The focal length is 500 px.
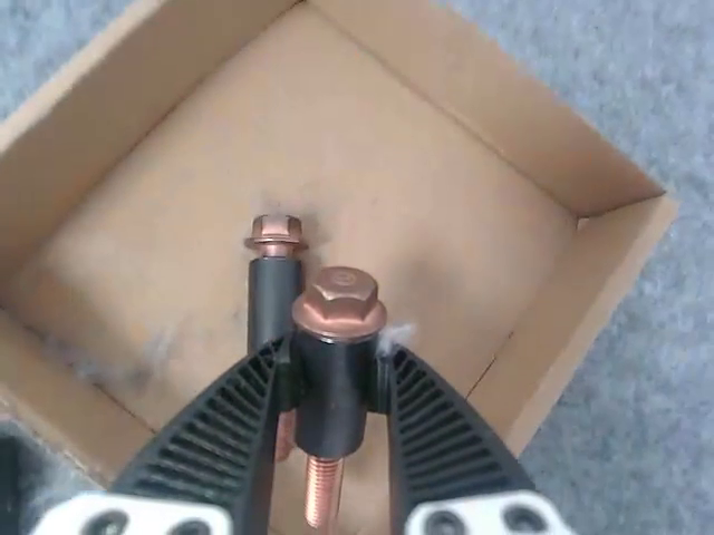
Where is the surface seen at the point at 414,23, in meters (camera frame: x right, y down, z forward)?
(0.017, -0.088, 0.181)

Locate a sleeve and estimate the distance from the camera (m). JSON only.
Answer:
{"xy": [335, 405], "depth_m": 0.118}

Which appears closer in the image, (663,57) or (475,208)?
(475,208)

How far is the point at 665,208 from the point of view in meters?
0.157

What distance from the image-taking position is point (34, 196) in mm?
158

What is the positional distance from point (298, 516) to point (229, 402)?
3.89 inches

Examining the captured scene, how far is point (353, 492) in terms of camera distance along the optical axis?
17.5cm

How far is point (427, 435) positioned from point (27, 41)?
207 millimetres

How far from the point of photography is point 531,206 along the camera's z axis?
0.195 meters

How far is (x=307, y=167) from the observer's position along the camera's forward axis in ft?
0.613

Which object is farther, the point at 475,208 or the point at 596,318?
the point at 475,208

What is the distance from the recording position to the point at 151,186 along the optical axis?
0.596ft

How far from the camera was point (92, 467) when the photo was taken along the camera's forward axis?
0.127 meters

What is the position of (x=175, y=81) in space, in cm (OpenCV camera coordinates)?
(-6.9, -6.7, 18.2)

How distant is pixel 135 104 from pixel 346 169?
76 millimetres

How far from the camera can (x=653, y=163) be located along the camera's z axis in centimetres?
20.7

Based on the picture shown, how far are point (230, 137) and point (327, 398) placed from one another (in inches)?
4.46

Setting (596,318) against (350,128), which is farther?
(350,128)
